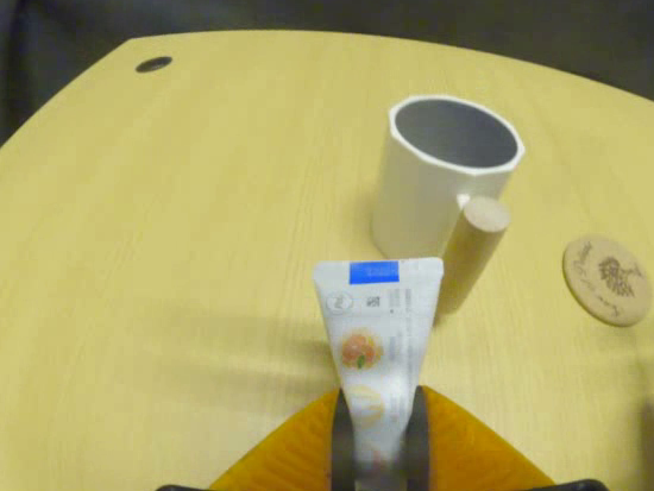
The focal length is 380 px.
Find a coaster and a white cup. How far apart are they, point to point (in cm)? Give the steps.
Coaster: pixel (604, 275), depth ≈ 27.5 cm
White cup: pixel (457, 168), depth ≈ 18.8 cm
Gap in the image plane ≈ 16.4 cm
Depth gap = 27.5 − 18.8 = 8.7 cm
Distance = √(gap in the image plane² + depth gap²) = √(16.4² + 8.7²) = 18.6 cm
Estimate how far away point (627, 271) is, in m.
0.280
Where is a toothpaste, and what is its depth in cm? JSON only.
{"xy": [377, 295], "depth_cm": 12.7}
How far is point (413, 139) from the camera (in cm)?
24.2
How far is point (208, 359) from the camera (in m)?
0.201
